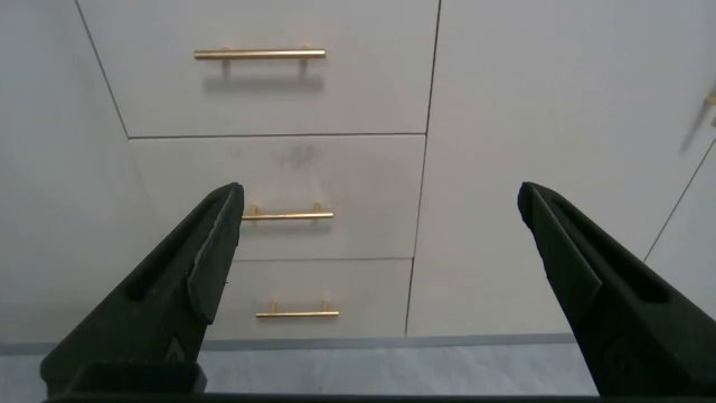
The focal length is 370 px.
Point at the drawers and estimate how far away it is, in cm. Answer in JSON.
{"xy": [280, 101], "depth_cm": 47.1}
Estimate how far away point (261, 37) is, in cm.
42.5
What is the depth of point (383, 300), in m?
0.704
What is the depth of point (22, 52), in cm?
43.1
